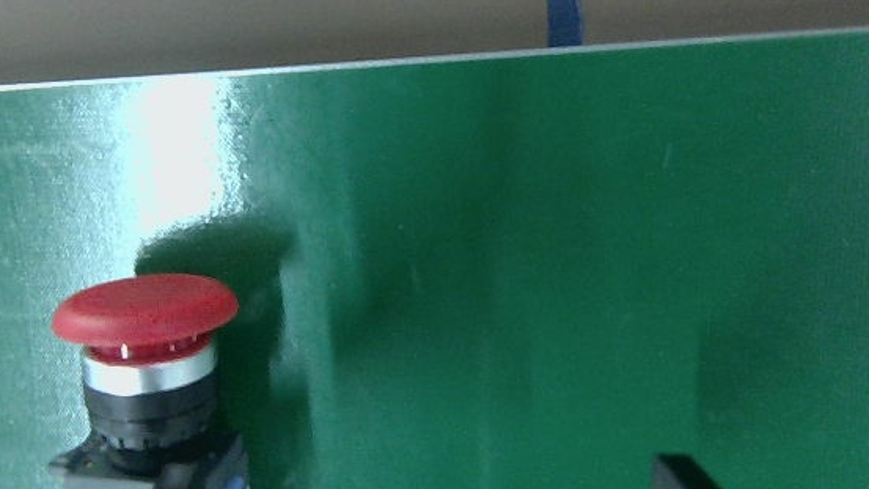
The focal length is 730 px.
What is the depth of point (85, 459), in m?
0.17
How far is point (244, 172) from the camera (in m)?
0.17
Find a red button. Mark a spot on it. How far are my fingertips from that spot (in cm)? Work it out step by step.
Where the fingertips would meet: pixel (423, 474), depth ≈ 16.0 cm
Red button: pixel (157, 308), depth ≈ 15.5 cm
Ahead = object depth - fingertip depth = 15.5 - 16.0 = -0.5 cm
Right of the fingertips ≈ -5.7 cm
Down from the fingertips ≈ -3.7 cm
Straight-line distance = √(ahead² + right² + down²) = √((-0.5)² + (-5.7)² + (-3.7)²) = 6.8 cm
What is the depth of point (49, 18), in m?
0.24
